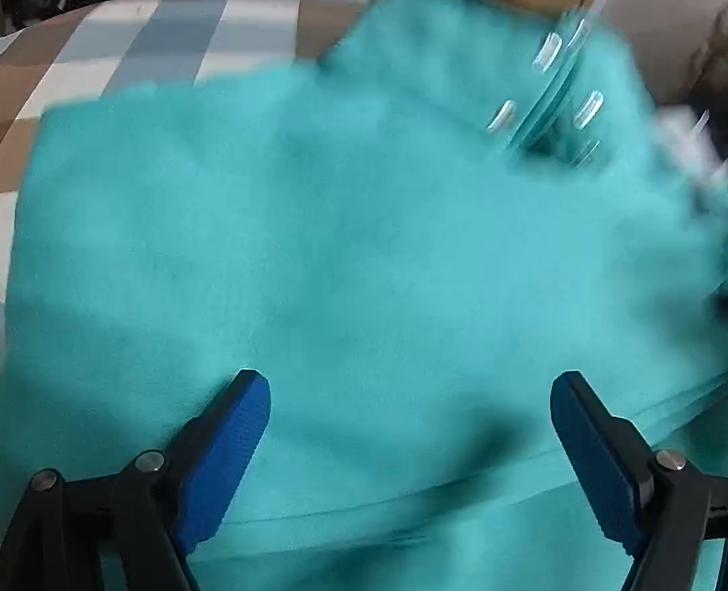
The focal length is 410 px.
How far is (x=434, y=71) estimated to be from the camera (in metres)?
0.203

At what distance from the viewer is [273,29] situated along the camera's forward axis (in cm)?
25.5

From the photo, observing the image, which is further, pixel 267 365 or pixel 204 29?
pixel 204 29

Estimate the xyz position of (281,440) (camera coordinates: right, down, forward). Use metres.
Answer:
(-0.024, 0.040, 0.109)

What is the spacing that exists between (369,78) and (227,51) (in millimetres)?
109

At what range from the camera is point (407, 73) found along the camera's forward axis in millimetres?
204

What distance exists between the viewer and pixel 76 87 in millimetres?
189

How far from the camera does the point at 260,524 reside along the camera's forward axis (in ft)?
0.319

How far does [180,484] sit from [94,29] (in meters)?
0.326

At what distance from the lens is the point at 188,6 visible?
9.95 inches

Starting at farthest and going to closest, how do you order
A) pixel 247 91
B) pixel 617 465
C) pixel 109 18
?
1. pixel 109 18
2. pixel 247 91
3. pixel 617 465

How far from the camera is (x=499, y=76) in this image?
20.0 cm

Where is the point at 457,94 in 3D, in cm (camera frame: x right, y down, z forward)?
(5.0, -11.0, 20.4)

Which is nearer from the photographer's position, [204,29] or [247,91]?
[247,91]

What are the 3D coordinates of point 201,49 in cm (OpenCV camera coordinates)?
(-11.5, -16.2, 22.8)

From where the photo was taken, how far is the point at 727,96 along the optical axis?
756 mm

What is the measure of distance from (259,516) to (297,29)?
0.305 m

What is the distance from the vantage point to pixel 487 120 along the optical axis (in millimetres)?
206

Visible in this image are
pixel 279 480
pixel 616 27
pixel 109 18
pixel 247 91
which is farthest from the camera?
pixel 616 27

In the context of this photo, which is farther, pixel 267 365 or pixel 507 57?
pixel 507 57

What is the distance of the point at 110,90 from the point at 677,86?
173.7cm

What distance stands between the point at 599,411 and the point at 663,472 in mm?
26
